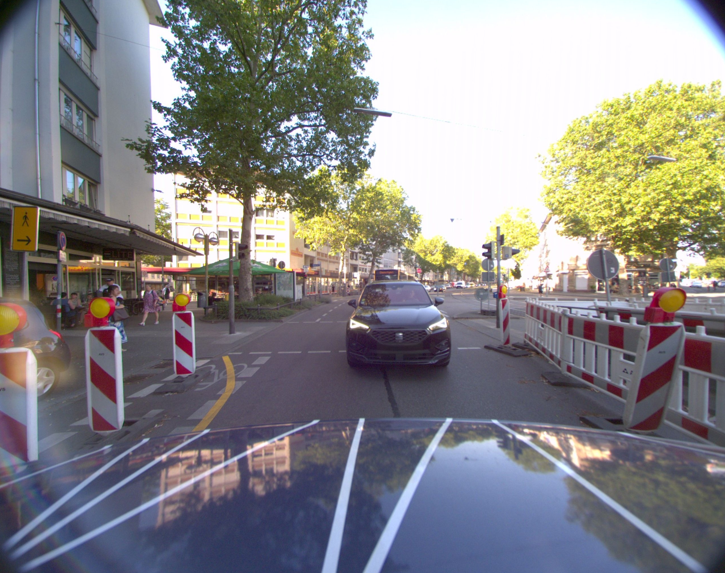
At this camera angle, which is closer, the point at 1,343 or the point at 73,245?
the point at 1,343

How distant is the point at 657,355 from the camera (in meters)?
2.06

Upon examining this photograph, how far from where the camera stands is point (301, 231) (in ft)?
104

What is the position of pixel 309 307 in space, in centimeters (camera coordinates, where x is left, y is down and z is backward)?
(329, 131, -1588)

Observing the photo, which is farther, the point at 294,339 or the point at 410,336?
the point at 294,339

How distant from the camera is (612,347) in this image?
293cm

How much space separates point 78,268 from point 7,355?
436 inches

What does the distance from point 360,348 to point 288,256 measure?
101 ft

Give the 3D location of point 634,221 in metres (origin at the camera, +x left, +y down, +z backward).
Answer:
(-23.73, -5.71, -22.71)

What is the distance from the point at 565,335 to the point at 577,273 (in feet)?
161

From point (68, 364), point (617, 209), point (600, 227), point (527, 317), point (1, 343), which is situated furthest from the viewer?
point (600, 227)

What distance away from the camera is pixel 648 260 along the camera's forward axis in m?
37.8

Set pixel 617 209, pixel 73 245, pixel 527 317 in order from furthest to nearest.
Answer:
pixel 617 209 → pixel 73 245 → pixel 527 317

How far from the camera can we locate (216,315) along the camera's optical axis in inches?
444

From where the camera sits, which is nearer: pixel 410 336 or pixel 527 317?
pixel 410 336

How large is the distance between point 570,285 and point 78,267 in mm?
55423

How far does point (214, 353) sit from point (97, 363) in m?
4.33

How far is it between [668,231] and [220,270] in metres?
39.6

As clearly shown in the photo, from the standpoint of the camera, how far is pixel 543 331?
4.76 metres

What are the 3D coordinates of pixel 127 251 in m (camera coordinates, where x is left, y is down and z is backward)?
(11.48, -1.71, -12.54)

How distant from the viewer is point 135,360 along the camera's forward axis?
231 inches

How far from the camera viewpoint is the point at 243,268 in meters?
12.6

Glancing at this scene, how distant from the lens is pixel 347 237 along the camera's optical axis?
103 ft
